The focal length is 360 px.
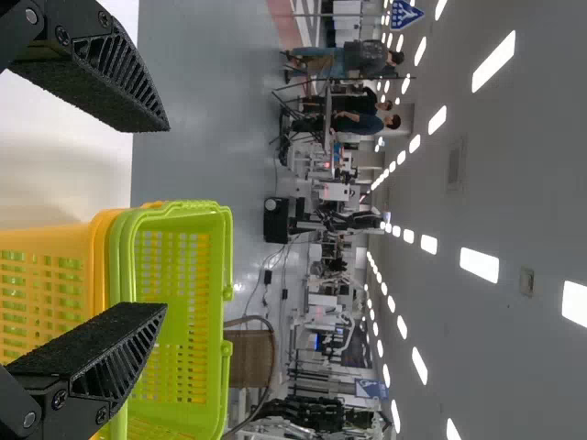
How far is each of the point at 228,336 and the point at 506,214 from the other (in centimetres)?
318.3

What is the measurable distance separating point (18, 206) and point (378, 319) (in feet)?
30.42

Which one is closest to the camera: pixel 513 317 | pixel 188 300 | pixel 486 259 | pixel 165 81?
pixel 188 300

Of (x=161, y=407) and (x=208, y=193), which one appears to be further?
(x=208, y=193)

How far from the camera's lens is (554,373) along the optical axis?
9.140 feet

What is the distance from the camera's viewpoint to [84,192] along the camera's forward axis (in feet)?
1.74

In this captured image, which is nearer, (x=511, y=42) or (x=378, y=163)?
(x=511, y=42)

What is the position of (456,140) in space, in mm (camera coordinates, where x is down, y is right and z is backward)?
(-1122, 2416, -5301)

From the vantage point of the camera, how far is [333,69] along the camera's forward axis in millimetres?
5327

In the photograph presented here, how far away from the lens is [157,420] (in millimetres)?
533

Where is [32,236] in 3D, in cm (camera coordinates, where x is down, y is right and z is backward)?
(1.8, -23.5, -32.2)

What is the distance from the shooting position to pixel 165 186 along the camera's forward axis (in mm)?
2166

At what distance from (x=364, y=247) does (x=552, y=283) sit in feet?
20.26

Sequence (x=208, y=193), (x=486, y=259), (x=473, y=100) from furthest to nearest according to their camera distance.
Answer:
(x=473, y=100)
(x=486, y=259)
(x=208, y=193)

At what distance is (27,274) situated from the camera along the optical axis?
1.076ft

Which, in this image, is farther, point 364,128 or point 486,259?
point 364,128

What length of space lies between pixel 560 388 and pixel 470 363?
69.48 inches

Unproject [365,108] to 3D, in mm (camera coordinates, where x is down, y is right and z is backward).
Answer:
(-1787, 1202, -5953)

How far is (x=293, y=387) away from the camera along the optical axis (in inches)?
293.25

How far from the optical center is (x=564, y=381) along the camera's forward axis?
2.67m

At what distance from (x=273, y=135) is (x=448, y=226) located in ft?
9.69

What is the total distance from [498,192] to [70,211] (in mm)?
4279

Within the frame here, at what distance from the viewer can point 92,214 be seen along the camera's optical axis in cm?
54.8
